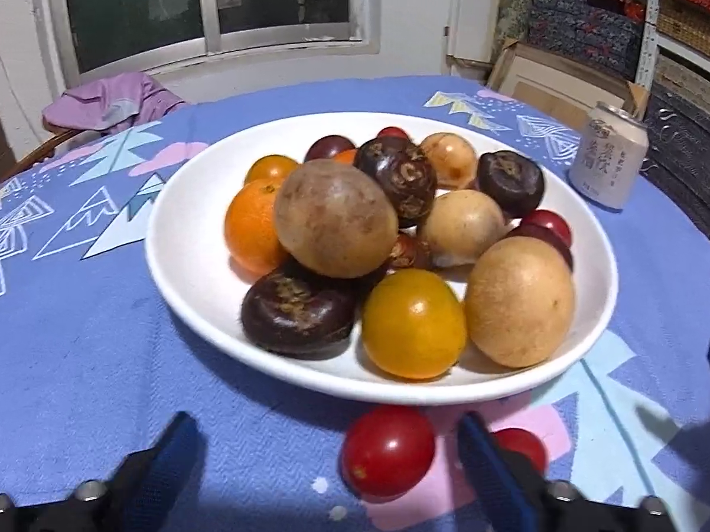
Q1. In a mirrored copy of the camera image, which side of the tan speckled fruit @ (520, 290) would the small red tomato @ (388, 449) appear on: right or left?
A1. right

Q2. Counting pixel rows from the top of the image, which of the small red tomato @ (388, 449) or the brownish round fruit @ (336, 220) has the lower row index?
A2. the brownish round fruit

